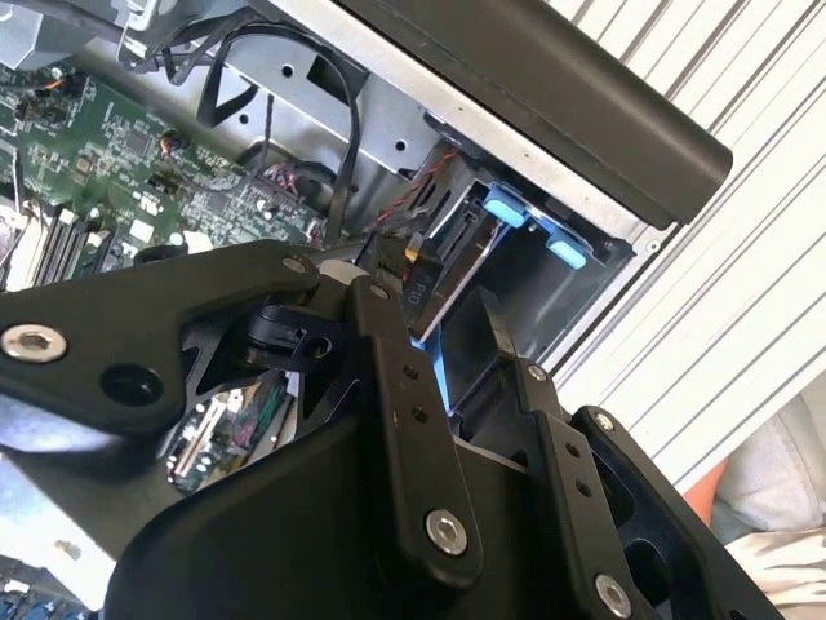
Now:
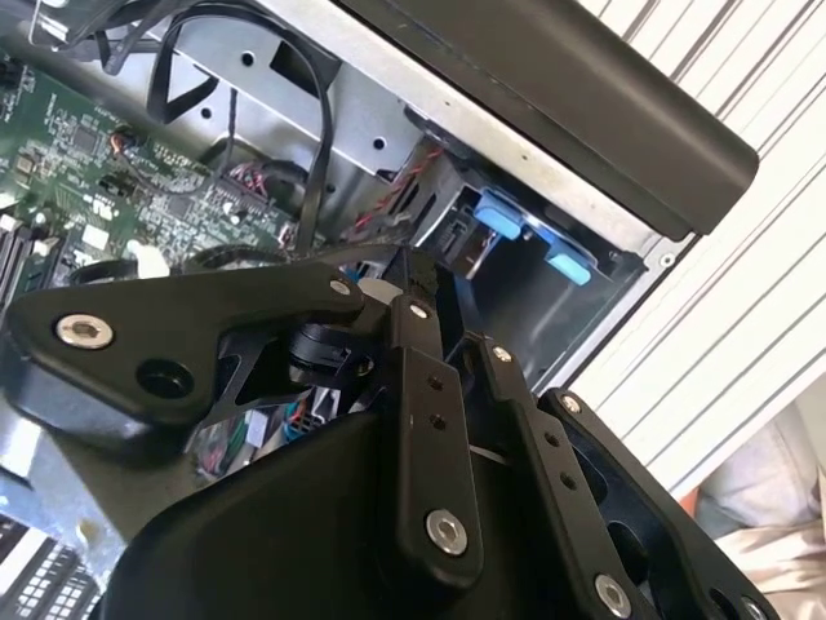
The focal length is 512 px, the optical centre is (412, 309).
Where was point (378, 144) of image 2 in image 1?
[400, 145]
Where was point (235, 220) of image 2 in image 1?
[267, 216]
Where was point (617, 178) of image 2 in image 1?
[607, 174]
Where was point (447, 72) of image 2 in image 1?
[460, 83]
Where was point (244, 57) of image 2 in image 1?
[284, 69]
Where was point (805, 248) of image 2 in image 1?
[804, 249]
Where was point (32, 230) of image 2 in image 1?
[87, 223]
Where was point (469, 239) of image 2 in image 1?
[478, 228]
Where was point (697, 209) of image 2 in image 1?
[678, 202]
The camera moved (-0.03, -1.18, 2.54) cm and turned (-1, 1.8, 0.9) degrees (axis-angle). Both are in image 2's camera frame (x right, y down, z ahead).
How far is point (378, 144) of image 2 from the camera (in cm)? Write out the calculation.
In image 1: (400, 145)
Lens distortion: small
With the camera's turn undone = (400, 145) rotated by (1, -1.8, -0.9) degrees = (381, 135)
Shift in y = 135 − 144 = -9 px, too small to triangulate
Depth by eye ≈ 21.8 cm
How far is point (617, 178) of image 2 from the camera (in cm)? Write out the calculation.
In image 1: (607, 174)
Lens distortion: small
With the camera's turn undone = (607, 174) rotated by (1, -1.8, -0.9) degrees = (587, 163)
Shift in x = 587 − 617 = -30 px
Pixels from centre = 587 − 412 = 175 px
Depth = (focal length × move right − pixels from centre × move ahead) / shift = (512 × (-0.03) − 175 × 2.54) / (-30) = (-15.36 − 444.5) / (-30) = -459.86 / (-30) = 15.3 cm
